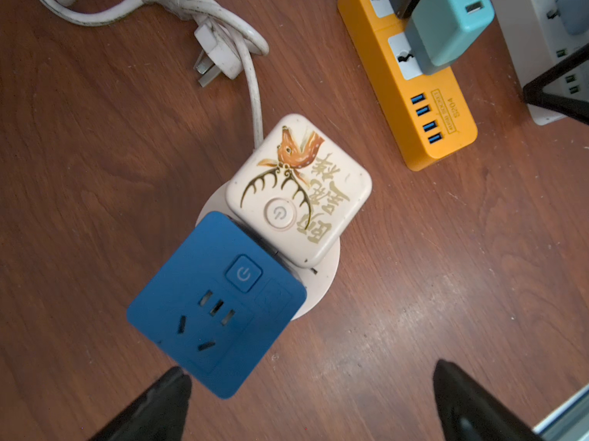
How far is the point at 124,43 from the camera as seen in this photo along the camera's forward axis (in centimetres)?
21.3

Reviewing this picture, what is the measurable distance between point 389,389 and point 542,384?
14.5 cm

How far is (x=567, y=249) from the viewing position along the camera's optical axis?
8.80 inches

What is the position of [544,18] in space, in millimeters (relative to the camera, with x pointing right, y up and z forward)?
(220, 167, 210)

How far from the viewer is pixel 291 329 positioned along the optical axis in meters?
0.206

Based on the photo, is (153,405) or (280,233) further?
(280,233)

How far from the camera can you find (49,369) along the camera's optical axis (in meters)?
0.196

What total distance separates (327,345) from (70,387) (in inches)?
7.29

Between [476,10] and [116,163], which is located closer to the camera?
[476,10]

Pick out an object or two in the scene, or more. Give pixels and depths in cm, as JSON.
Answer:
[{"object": "teal plug", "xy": [447, 22], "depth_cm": 15.5}, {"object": "cream deer-print adapter", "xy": [298, 188], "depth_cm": 12.4}, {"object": "blue socket adapter", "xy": [219, 304], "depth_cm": 12.0}]

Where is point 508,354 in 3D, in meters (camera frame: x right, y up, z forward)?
(0.191, -0.112, 0.214)

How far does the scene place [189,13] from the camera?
0.200 metres

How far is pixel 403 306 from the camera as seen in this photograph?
0.695ft

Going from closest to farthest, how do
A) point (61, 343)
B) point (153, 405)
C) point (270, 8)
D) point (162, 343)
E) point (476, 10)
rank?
point (153, 405), point (162, 343), point (476, 10), point (61, 343), point (270, 8)

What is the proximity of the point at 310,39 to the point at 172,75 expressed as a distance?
11.6 cm

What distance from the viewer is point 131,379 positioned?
0.650 feet

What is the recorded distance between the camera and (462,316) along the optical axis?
0.214 metres

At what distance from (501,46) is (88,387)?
435 mm
